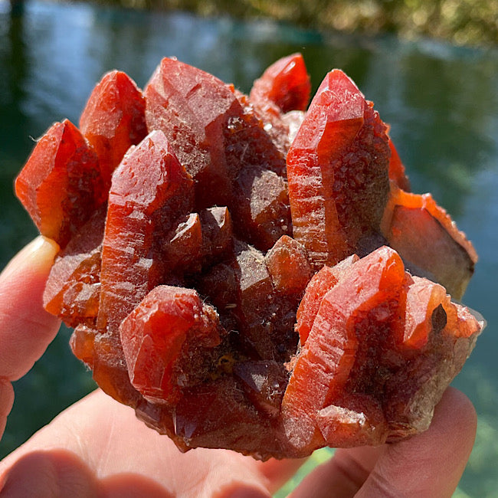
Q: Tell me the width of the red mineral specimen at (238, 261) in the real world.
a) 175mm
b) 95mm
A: b
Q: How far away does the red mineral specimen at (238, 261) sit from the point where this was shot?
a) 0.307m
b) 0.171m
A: b
